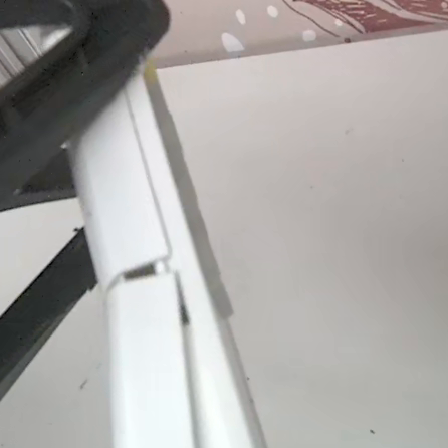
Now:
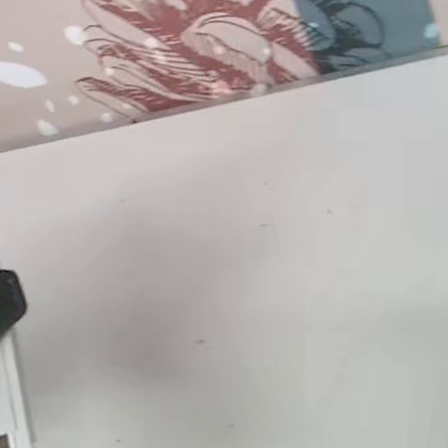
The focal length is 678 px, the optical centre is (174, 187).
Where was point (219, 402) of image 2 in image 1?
out of view
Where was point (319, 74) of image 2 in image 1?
out of view
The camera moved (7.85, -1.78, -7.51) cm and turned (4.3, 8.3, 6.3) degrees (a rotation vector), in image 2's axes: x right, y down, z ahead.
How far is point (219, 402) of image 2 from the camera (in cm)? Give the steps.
Match in image 1: out of view, so can't triangulate
Depth ≈ 33.2 cm
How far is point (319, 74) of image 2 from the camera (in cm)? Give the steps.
Match in image 1: out of view, so can't triangulate
Depth ≈ 50.6 cm
